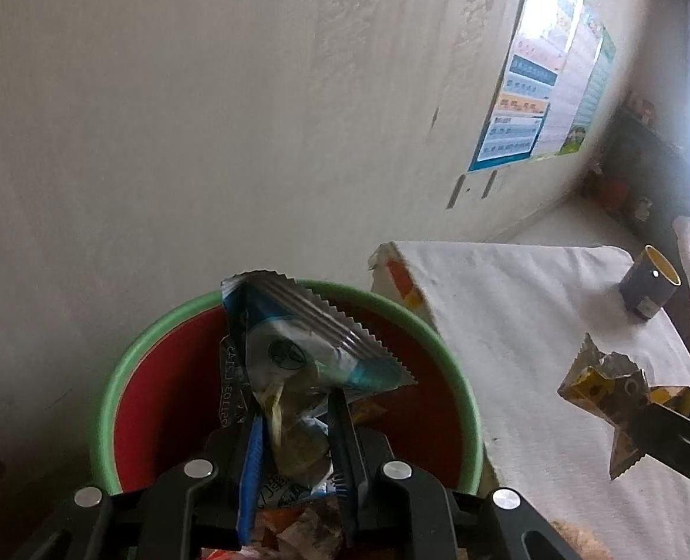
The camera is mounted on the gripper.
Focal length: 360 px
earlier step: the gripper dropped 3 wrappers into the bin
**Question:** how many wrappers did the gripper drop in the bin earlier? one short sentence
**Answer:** it dropped 3 wrappers into the bin.

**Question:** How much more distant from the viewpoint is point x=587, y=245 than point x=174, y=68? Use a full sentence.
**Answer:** The depth gap between point x=174, y=68 and the farther point x=587, y=245 is 128.7 cm.

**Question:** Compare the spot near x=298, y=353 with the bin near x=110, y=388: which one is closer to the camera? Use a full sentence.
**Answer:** Between the spot near x=298, y=353 and the bin near x=110, y=388, the lens is nearest to the spot near x=298, y=353.

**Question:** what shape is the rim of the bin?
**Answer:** round, like a circle

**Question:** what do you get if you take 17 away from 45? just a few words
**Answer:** it's twenty-eight

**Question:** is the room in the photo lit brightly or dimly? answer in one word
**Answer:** dimly

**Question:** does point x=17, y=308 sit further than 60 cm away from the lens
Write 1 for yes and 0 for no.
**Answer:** 0

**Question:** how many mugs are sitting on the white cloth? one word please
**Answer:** one

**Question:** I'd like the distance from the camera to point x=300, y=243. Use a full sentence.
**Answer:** Point x=300, y=243 is at a depth of 50.3 cm.

